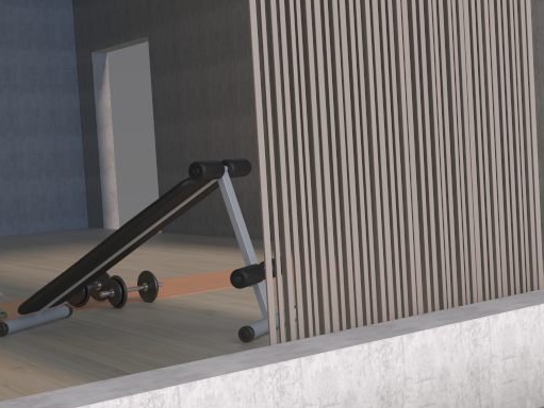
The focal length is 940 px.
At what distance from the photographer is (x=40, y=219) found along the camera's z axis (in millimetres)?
11291

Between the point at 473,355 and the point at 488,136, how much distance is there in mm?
742

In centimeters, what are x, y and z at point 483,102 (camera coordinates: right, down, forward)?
(67, -32, 295)

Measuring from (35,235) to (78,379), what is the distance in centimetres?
765

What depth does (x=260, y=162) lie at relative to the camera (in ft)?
8.15

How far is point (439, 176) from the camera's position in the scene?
2.84m

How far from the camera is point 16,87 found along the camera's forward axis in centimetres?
1111

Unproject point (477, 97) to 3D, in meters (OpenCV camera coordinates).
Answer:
(0.65, -0.34, 2.93)

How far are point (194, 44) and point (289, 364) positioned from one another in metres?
7.19

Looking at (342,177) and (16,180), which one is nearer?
(342,177)

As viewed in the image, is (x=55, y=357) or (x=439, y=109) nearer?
(x=439, y=109)

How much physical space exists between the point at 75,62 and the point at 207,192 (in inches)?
302

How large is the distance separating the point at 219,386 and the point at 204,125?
7058 mm

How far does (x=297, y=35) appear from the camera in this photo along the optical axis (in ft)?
8.39

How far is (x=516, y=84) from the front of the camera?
3.05 metres

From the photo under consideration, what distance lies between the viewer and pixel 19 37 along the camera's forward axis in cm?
1113

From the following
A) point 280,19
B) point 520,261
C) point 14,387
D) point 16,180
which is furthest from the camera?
point 16,180

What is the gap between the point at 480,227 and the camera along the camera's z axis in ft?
9.73

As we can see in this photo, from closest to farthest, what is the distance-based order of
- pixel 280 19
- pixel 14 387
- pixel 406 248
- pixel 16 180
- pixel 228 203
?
pixel 280 19 → pixel 406 248 → pixel 14 387 → pixel 228 203 → pixel 16 180

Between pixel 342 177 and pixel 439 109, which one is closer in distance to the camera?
pixel 342 177

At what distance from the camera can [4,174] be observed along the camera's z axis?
1105 cm

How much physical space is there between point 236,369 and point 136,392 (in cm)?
26

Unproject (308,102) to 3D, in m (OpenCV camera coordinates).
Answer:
(0.10, -0.28, 2.61)
